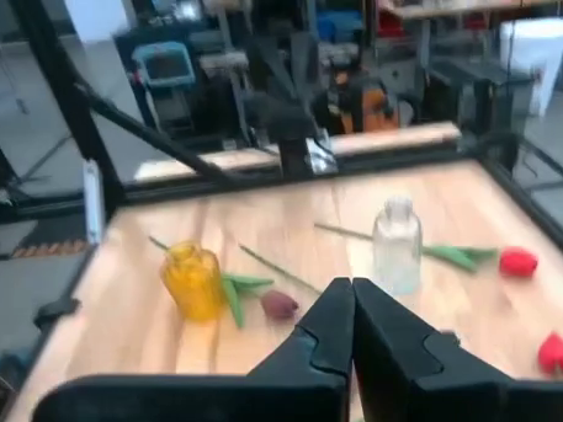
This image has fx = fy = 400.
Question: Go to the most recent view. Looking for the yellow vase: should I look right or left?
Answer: left

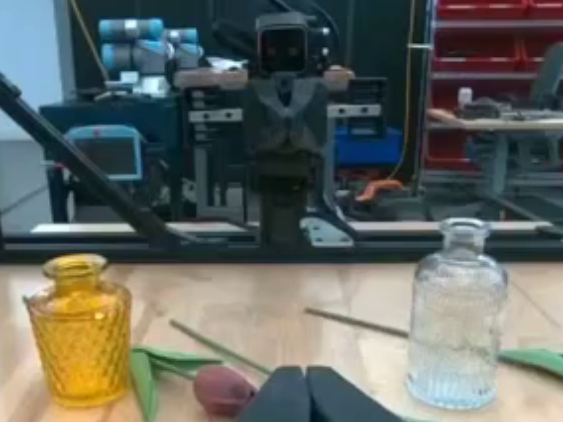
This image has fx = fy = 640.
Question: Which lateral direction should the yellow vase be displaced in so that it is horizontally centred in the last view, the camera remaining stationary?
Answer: right

